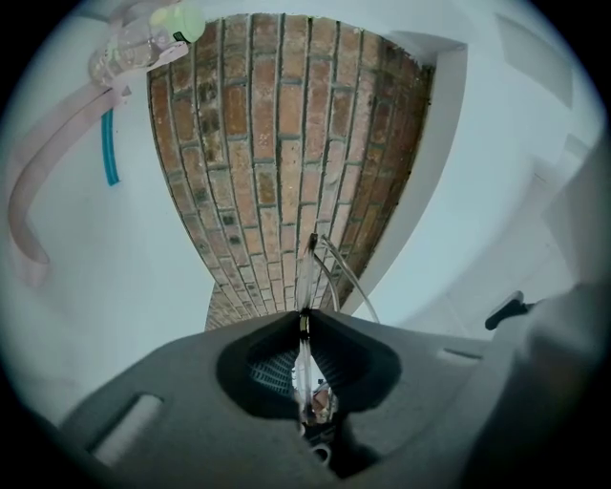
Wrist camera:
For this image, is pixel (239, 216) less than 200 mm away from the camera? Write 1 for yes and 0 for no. 0
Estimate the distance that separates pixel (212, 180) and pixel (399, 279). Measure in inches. 29.4 in.
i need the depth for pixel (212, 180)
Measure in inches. 12.1 in.
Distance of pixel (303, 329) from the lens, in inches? 3.9 in.
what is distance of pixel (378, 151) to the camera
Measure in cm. 33.7 cm.
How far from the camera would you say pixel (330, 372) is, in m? 0.076 m.
